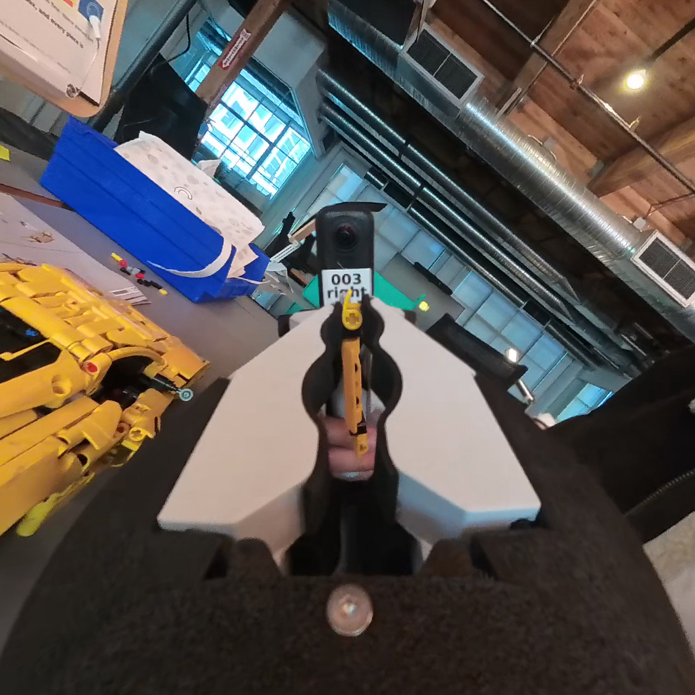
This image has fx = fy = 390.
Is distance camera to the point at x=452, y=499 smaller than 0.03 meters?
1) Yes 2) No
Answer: 2) No
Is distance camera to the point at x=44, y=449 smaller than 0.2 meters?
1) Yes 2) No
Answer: 1) Yes
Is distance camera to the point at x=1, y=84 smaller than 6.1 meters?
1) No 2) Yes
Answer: 2) Yes
